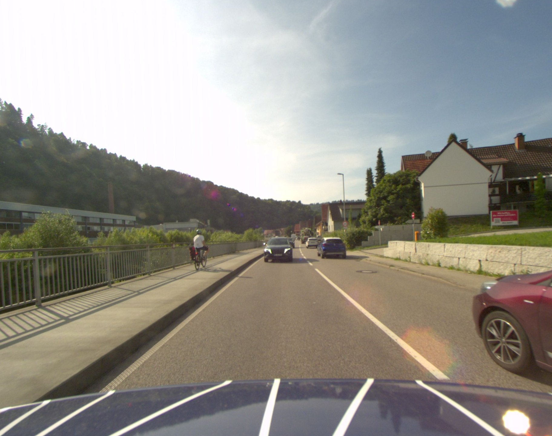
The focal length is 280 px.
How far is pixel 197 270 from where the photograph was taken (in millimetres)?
13115

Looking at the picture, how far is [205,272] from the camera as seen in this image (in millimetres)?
12099

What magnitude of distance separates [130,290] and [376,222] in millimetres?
26658

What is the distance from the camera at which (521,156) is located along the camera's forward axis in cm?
3092

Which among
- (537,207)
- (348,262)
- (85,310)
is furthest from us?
(537,207)

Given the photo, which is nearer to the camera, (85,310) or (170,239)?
(85,310)

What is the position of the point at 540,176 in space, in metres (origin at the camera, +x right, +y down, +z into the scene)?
(23.19, -3.56, 24.43)

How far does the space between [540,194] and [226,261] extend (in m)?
27.7

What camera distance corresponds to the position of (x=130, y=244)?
52313 mm

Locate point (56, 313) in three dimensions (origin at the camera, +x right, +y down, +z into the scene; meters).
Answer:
(-4.69, 2.04, 5.75)

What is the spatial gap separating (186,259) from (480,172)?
28178 mm

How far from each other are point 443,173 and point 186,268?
26.1 m

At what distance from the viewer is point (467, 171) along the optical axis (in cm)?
2719

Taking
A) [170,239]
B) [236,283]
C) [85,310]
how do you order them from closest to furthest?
[85,310] < [236,283] < [170,239]

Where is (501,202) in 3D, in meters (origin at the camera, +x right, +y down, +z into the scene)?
(23.53, -1.53, 28.84)

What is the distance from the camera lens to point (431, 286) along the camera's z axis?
353 inches

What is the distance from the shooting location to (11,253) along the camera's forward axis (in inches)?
1227

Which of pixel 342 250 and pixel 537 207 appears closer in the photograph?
pixel 342 250

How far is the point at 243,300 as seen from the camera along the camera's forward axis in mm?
7391

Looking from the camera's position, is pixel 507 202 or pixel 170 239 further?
pixel 170 239

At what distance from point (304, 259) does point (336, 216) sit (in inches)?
1698

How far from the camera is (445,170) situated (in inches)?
1085

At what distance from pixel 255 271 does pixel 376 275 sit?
581cm
